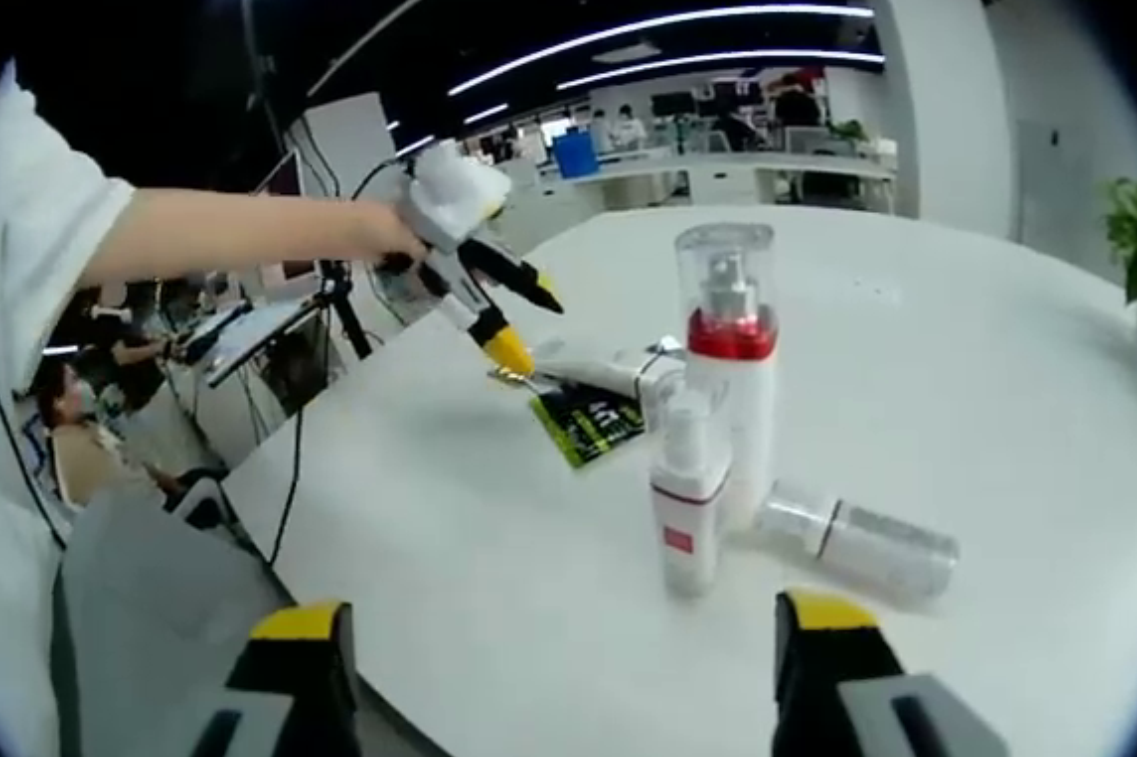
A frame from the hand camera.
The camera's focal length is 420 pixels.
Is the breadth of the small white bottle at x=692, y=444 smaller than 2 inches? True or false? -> True
